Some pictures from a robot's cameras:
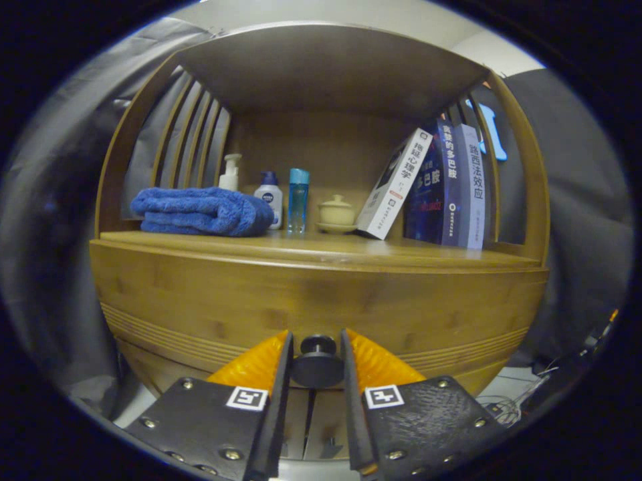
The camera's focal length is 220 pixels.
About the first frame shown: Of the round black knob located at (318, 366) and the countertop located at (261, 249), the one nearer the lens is the round black knob.
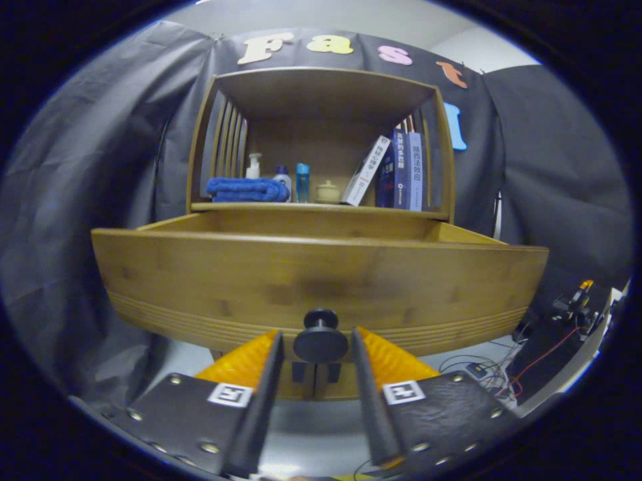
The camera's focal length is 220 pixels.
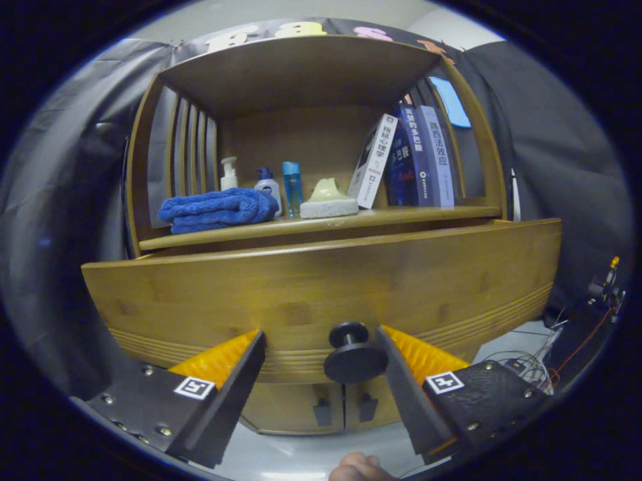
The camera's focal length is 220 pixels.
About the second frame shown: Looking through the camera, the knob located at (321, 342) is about thirteen centimetres away.
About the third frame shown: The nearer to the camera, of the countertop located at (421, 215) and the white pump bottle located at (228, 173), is the countertop.
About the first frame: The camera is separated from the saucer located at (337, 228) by forty-one centimetres.
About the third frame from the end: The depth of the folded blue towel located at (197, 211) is twenty-one centimetres.
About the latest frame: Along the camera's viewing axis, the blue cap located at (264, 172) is fifty centimetres out.
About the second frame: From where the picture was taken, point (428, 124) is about fifty centimetres away.
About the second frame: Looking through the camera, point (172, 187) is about sixty-seven centimetres away.
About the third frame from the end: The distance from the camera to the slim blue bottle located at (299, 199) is forty-three centimetres.
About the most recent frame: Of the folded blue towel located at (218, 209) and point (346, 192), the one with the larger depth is point (346, 192).
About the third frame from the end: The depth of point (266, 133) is fifty centimetres.
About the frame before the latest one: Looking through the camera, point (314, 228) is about forty-three centimetres away.
